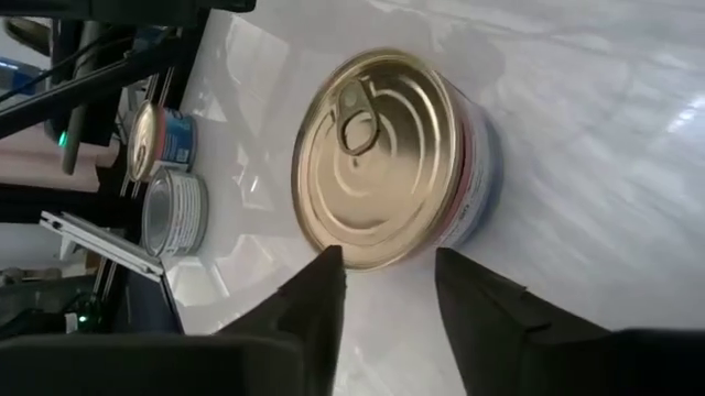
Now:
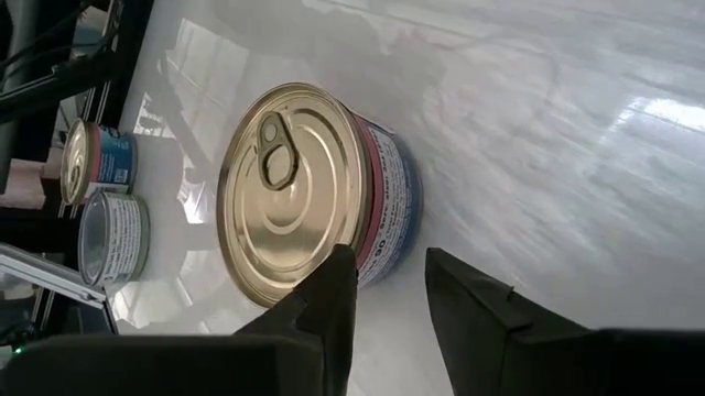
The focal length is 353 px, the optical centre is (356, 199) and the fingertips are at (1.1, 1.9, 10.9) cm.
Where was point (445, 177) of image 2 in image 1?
[526, 149]
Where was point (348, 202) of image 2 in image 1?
[437, 165]
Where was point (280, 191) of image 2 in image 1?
[358, 156]
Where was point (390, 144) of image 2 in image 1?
[473, 113]
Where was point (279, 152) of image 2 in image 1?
[360, 117]
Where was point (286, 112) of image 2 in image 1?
[370, 79]
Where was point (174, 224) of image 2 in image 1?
[230, 205]
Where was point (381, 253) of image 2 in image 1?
[464, 218]
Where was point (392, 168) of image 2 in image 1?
[479, 134]
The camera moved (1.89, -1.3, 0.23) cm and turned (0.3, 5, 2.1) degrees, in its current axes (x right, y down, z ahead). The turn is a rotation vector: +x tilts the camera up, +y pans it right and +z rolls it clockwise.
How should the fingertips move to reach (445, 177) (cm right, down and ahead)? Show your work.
Same point in image 1: (526, 149)
Lens distortion: small
Corrected for the turn = (526, 149) rotated by (-0.3, -5, -2.1) degrees = (488, 147)
Parallax in x = 488 - 445 = 43 px
Pixels from centre = 488 - 356 = 132 px
Depth = (focal length · move right - pixels from centre · move ahead) / parallax = (353 · 1.89 - 132 · 0.23) / 43 = (667.17 - 30.36) / 43 = 636.81 / 43 = 14.8 cm
Right of the camera = (x - centre x) · depth / focal length = (445 - 356) · 14.8 / 353 = 3.7 cm
Down from the camera = (y - centre y) · depth / focal length = (177 - 199) · 14.8 / 353 = -0.9 cm
Offset = (right, down, depth) - fingertips = (3.7, -0.9, 14.8) - (1.1, 1.9, 10.9) = (2.6, -2.8, 3.9) cm
Between the fingers? no
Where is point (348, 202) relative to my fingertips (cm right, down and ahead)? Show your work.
Same point in image 1: (437, 165)
Lens distortion: small
Corrected for the turn = (437, 165) rotated by (-0.3, -5, -2.1) degrees = (404, 165)
Parallax in x = 404 - 348 = 56 px
Pixels from centre = 404 - 356 = 48 px
Depth = (focal length · move right - pixels from centre · move ahead) / parallax = (353 · 1.89 - 48 · 0.23) / 56 = (667.17 - 11.04) / 56 = 656.13 / 56 = 11.7 cm
Right of the camera = (x - centre x) · depth / focal length = (348 - 356) · 11.7 / 353 = -0.3 cm
Down from the camera = (y - centre y) · depth / focal length = (202 - 199) · 11.7 / 353 = 0.1 cm
Offset = (right, down, depth) - fingertips = (-0.3, 0.1, 11.7) - (1.1, 1.9, 10.9) = (-1.4, -1.8, 0.8) cm
Between the fingers? maybe
